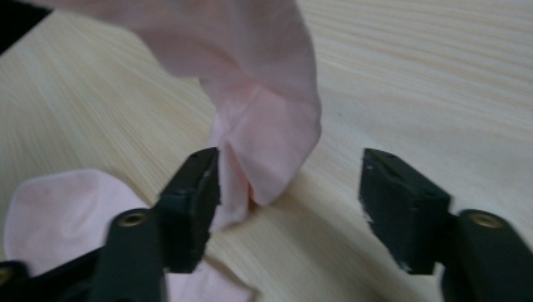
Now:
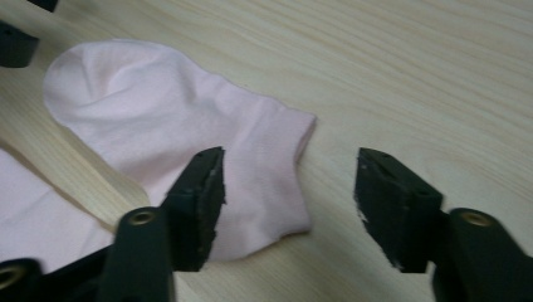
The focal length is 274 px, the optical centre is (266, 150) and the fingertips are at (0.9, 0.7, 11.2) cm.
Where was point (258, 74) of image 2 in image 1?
[352, 102]
